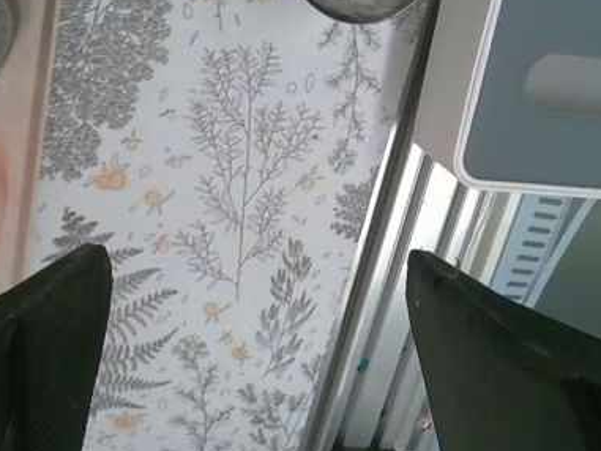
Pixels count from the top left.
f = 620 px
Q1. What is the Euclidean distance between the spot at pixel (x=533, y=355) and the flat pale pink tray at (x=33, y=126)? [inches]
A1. 12.5 inches

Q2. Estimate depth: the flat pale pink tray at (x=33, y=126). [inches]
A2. 13.2 inches

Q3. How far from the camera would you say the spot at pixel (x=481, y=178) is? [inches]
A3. 13.5 inches

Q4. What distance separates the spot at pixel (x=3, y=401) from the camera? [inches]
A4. 3.4 inches

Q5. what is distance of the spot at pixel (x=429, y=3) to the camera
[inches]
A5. 14.2 inches

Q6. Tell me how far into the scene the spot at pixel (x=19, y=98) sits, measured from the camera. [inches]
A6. 12.9 inches

